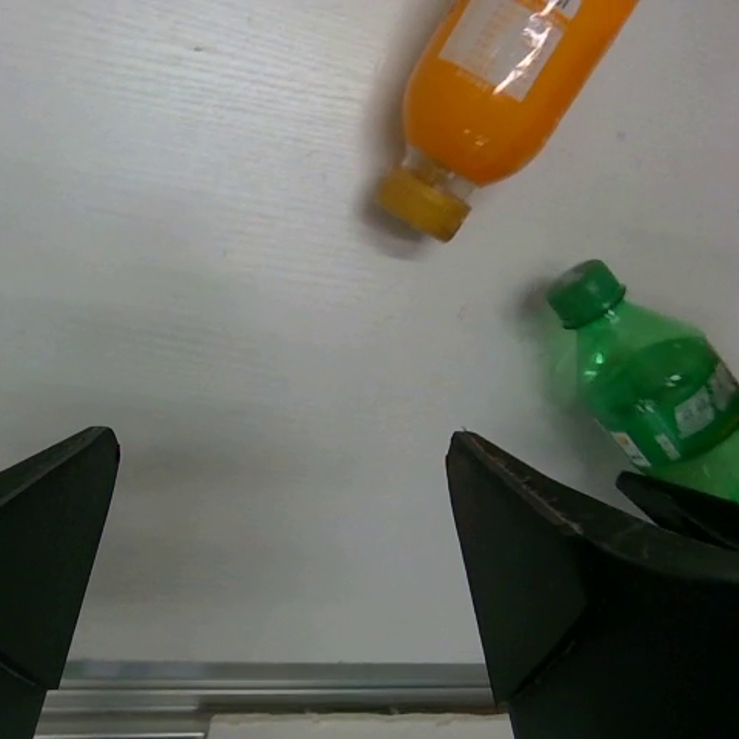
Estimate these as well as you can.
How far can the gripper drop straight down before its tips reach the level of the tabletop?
13.8 centimeters

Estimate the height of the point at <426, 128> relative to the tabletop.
3.8 centimeters

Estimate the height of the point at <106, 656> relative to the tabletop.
0.0 centimeters

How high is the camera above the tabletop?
27.8 centimeters

